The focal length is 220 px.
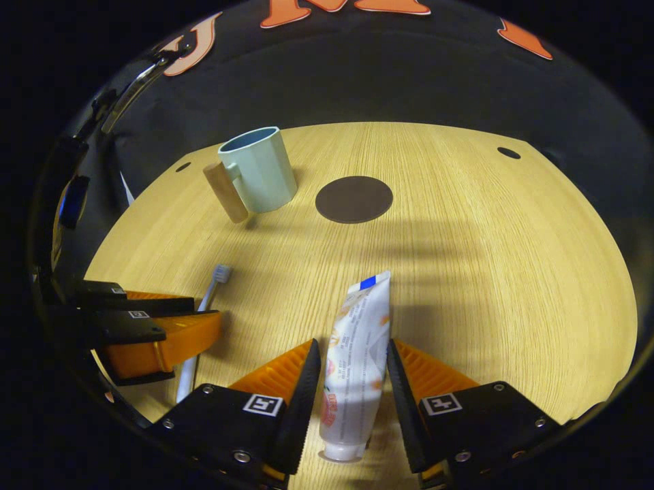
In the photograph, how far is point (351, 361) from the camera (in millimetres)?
118

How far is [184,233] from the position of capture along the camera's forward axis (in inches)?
10.80

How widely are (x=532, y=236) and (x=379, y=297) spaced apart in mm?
207

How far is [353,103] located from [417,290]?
1.600ft

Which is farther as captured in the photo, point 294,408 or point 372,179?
point 372,179

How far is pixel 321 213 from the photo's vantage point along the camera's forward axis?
0.782 ft

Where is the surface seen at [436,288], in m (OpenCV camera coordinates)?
(0.090, 0.041, 0.160)

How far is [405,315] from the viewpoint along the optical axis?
0.152 metres

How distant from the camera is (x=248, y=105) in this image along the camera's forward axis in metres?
0.437

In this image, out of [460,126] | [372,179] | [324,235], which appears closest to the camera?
[324,235]

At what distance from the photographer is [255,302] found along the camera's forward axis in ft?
0.599

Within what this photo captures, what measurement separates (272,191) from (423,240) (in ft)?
0.582

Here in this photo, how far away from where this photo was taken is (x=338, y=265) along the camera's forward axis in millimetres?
193

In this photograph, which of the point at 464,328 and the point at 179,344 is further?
the point at 464,328

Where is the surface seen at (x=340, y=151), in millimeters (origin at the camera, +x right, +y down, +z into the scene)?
(19, -181, 339)

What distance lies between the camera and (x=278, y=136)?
0.695 ft

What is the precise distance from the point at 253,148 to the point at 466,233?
0.787 feet

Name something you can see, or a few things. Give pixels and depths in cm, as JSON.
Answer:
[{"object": "toothpaste", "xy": [355, 361], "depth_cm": 11.8}]
